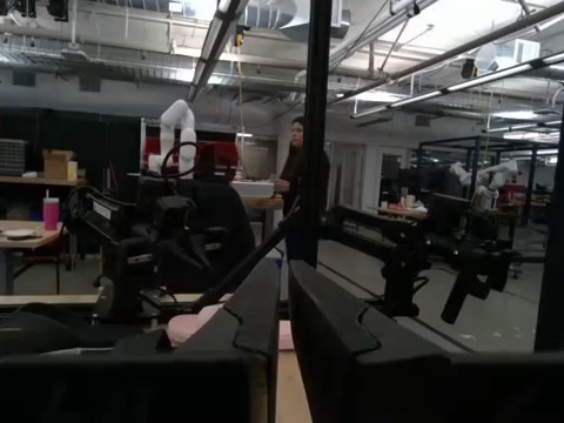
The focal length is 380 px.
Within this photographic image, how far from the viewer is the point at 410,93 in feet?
15.413

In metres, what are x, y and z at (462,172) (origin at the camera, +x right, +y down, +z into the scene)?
(1.966, -0.431, 4.342)

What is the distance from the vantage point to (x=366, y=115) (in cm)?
470.7

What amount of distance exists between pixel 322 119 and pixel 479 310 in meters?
3.198

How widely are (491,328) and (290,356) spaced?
2.872 metres

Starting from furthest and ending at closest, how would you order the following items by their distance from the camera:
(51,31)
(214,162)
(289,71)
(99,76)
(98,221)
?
(289,71)
(99,76)
(51,31)
(214,162)
(98,221)

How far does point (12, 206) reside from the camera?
324.4 centimetres

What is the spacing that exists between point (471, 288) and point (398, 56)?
4120mm

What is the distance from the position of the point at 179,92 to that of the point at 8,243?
10.663 feet

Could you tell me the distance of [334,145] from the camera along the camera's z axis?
465.0cm

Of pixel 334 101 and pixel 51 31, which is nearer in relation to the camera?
pixel 51 31

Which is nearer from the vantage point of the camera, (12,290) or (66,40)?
(12,290)

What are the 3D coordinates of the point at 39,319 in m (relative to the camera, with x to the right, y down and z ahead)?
(-0.368, 0.163, 0.542)

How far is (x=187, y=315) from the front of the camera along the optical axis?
70.3cm

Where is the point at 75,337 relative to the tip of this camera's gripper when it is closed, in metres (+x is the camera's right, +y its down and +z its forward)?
(-0.321, 0.176, 0.451)

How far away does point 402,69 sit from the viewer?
446.5 cm

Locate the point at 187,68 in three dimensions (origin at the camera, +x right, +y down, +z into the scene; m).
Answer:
(-1.101, -1.655, 4.332)

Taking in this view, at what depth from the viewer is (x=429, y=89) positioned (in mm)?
4718

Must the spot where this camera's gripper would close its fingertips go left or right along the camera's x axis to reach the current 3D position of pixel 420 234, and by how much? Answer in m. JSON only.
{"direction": "right", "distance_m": 0.293}

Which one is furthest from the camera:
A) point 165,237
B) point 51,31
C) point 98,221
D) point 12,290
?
point 51,31

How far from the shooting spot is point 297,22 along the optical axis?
10.070 ft

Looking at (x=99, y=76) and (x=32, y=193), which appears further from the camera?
(x=99, y=76)

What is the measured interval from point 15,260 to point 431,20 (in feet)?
12.945

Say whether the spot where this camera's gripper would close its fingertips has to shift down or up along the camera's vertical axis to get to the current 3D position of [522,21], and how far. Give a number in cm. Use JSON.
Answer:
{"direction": "up", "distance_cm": 161.2}

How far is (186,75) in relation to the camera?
4.374 meters

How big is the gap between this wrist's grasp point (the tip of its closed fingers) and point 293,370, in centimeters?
52.5

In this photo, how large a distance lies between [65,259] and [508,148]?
4896 millimetres
